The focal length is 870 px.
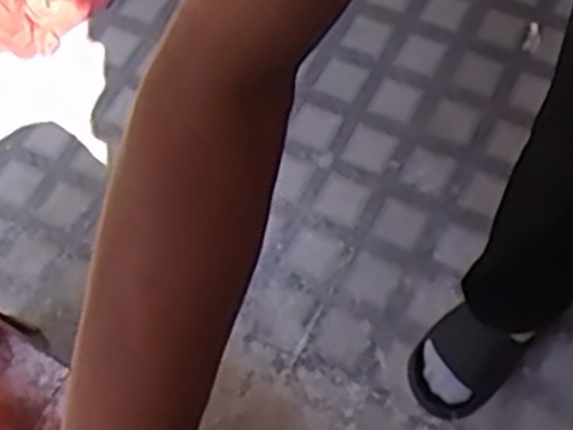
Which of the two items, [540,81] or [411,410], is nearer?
[411,410]

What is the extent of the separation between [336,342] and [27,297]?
1.581ft

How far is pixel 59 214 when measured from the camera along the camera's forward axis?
141.7 centimetres

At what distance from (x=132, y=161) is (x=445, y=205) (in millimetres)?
1023

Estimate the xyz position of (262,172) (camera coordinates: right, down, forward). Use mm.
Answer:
(-11, -20, 397)

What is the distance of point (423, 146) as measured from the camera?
140.1cm

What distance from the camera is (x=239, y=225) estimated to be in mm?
393

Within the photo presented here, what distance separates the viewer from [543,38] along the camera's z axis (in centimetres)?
144.4

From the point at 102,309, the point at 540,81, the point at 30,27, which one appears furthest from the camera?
the point at 30,27

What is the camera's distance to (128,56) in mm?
1547

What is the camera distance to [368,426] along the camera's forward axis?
1.221m

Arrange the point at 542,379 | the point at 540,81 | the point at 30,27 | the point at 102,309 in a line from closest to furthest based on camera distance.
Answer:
1. the point at 102,309
2. the point at 542,379
3. the point at 540,81
4. the point at 30,27

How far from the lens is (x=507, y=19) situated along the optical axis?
148.1 centimetres

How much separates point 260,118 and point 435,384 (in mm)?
885

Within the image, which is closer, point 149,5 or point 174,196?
point 174,196

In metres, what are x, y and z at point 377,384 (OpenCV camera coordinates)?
(0.129, 0.239, 1.242)

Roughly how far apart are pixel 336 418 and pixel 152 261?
35.48 inches

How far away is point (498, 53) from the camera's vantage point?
145.4cm

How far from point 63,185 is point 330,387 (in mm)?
562

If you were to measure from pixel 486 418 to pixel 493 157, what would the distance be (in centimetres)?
41.3

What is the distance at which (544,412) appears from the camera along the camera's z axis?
1200mm

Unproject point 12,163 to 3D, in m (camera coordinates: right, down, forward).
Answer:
(-0.460, -0.086, 1.473)

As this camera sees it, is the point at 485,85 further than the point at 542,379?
Yes
